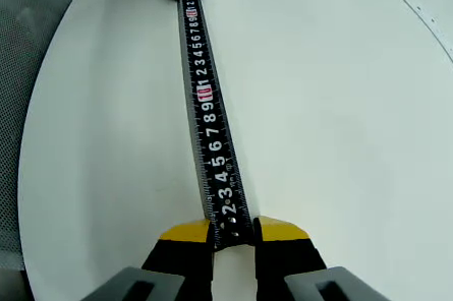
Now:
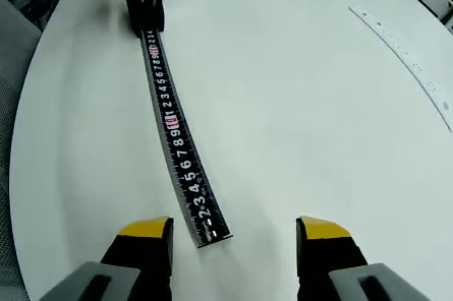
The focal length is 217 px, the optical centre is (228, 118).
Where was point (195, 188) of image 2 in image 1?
[223, 177]
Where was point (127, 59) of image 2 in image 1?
[162, 25]
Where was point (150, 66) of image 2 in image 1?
[184, 30]
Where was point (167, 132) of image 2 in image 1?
[197, 105]
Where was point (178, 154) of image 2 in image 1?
[208, 132]
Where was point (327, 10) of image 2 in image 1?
out of view
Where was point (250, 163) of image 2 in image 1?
[292, 153]
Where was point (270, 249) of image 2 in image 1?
hidden
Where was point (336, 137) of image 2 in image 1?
[388, 136]
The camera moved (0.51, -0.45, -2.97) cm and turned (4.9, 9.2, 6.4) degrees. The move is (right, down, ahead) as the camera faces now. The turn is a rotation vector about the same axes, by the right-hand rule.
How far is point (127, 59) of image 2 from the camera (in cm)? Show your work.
Match in image 1: (162, 25)
Lens distortion: too large to triangulate
Depth ≈ 23.1 cm
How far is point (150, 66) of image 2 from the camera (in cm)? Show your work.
Match in image 1: (184, 30)
Lens distortion: too large to triangulate
Depth ≈ 21.3 cm
